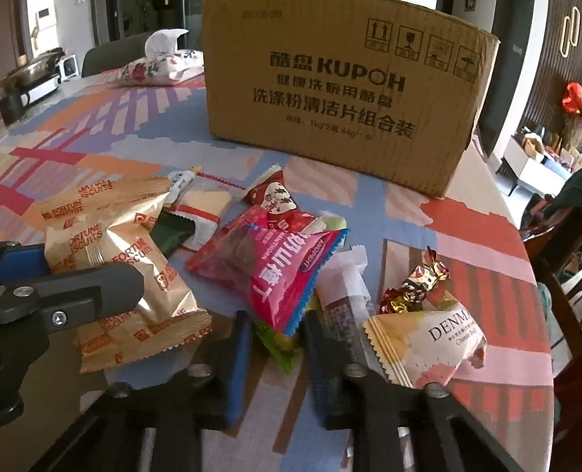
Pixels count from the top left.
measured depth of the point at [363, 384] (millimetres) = 69
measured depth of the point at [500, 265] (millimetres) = 168
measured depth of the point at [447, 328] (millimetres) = 103
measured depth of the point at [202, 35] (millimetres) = 178
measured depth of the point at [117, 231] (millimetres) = 88
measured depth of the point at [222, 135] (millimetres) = 250
